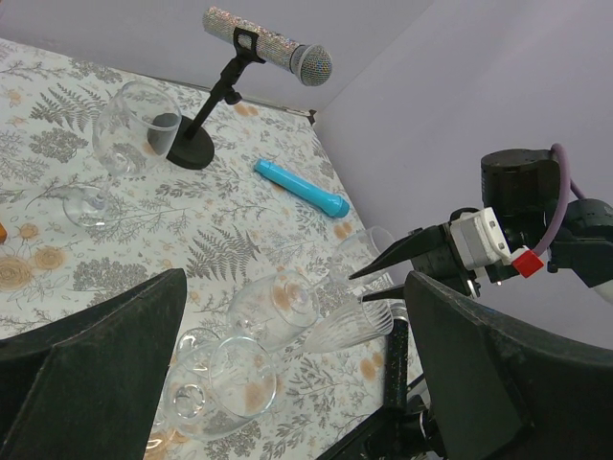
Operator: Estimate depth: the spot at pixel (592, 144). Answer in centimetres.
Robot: 66.2 centimetres
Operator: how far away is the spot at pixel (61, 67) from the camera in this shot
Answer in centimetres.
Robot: 57.6 centimetres
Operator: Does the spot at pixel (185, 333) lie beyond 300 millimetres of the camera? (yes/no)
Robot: Yes
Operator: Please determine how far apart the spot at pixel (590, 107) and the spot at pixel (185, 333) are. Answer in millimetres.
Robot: 774 millimetres
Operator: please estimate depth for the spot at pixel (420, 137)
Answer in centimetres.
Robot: 89.1 centimetres
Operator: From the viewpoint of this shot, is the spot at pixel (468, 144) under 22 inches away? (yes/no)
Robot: No
